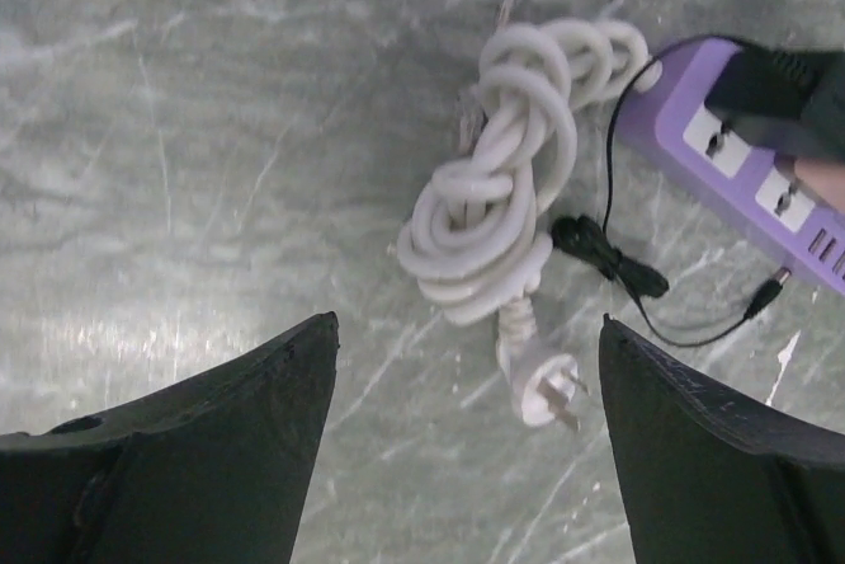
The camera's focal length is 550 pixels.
1. How far in front of the end effector tip, along its axis, is the purple socket strip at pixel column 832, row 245?
approx. 9.3 cm
2. With respect to the gripper, is the purple socket strip located on the left or on the right?
right
